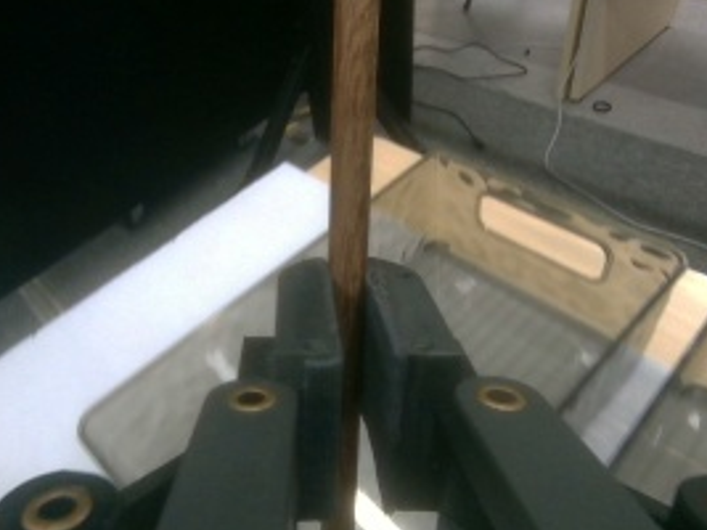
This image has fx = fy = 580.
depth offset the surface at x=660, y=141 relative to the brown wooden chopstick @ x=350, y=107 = 1.46 m
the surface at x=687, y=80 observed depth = 1.72 m
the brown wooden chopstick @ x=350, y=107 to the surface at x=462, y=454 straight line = 0.05 m
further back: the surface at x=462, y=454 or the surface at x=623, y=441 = the surface at x=623, y=441
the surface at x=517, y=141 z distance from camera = 1.61 m
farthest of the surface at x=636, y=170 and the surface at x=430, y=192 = the surface at x=636, y=170
